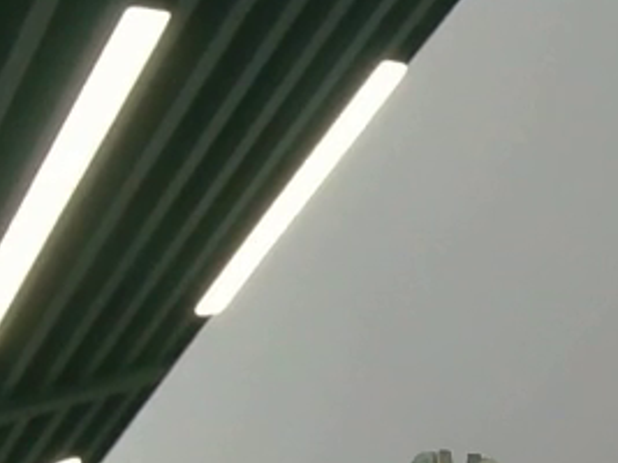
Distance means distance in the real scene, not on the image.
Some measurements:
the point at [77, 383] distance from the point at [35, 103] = 1.339 m
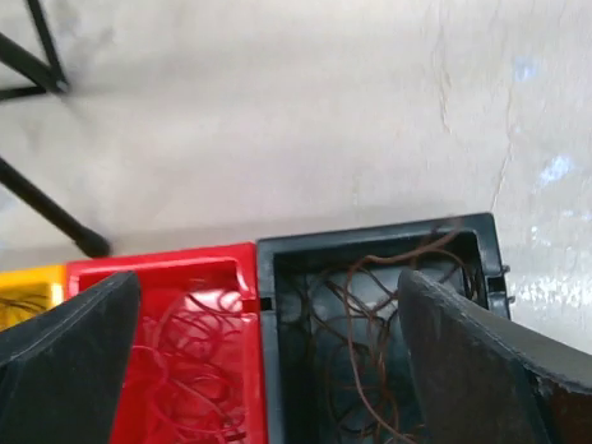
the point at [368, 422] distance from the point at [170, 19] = 0.340 m
